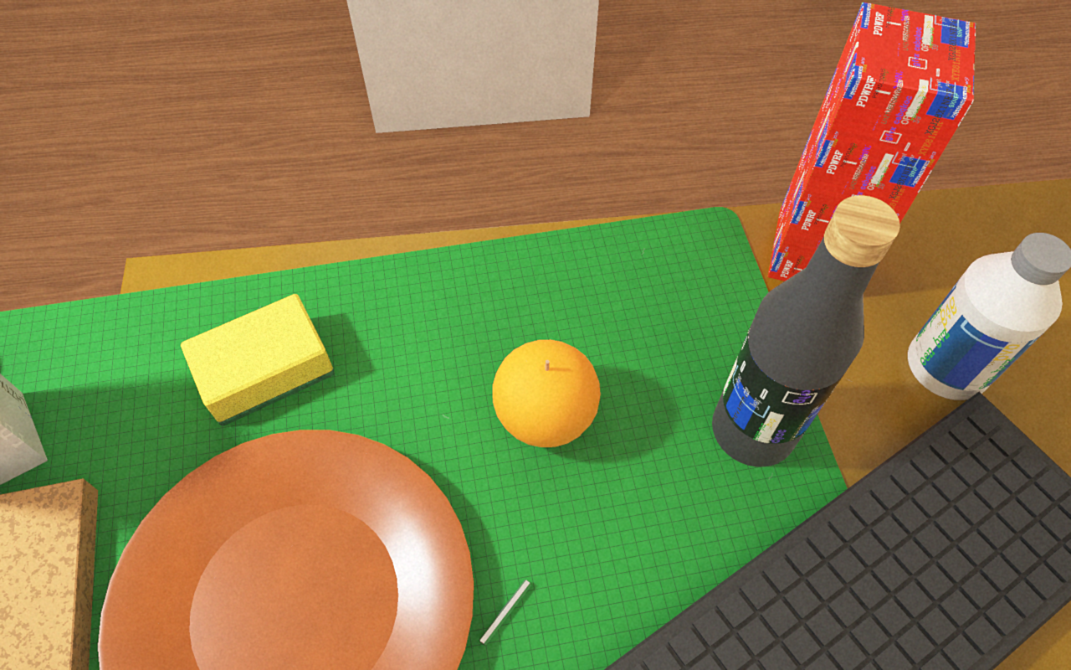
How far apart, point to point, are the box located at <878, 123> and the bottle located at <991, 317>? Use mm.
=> Somewhere around 143 mm.
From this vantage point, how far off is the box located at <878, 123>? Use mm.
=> Around 506 mm.
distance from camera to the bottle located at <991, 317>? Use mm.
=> The bottle located at <991, 317> sits about 525 mm away.
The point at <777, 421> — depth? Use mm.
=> Somewhere near 513 mm.
